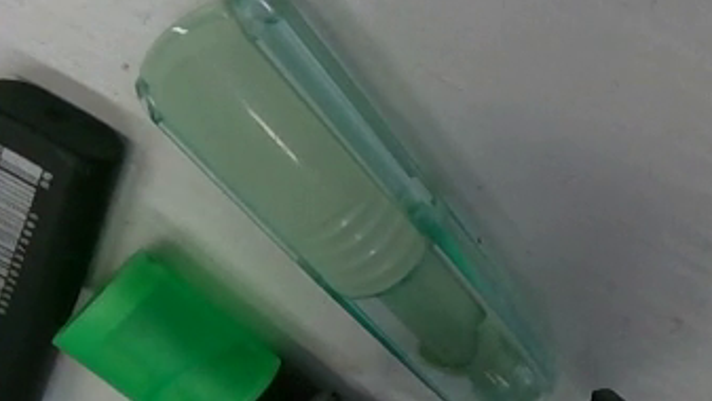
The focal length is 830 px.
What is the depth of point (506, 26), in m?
0.118
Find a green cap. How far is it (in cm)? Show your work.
Location: (151, 334)
Opposite edges: (132, 399), (212, 298)
Apparent span = sqrt((212 - 132)**2 + (399 - 298)**2) = 129 px
Physical span ~ 2.3 cm
Depth = focal length * physical span / apparent span = 830 * 2.3 / 129 = 14.8 cm
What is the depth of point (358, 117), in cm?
12.0
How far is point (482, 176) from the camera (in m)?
0.132
